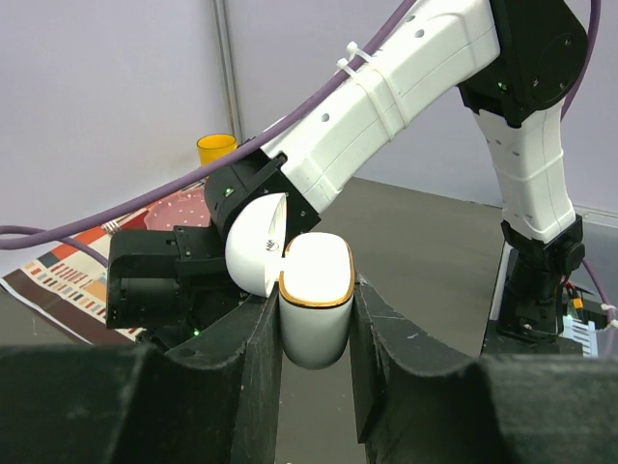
What's the straight distance from the surface at (92, 27) over to the surface at (321, 329) in centimeters? -> 78.9 cm
Need depth of the surface at (354, 146) from the camera. Measure in centimeters. -> 26.7 cm
Tell me: the surface at (92, 27) or the surface at (323, 350), which is nearer the camera? -> The surface at (323, 350)
What's the camera depth reading for the surface at (351, 172) in centimeters? -> 27.5 cm
depth from camera for the surface at (517, 94)
Measure in centimeters. -> 29.2 cm
What's the extra depth of the surface at (524, 233) beyond the surface at (321, 329) in centimeters? -> 35.2 cm
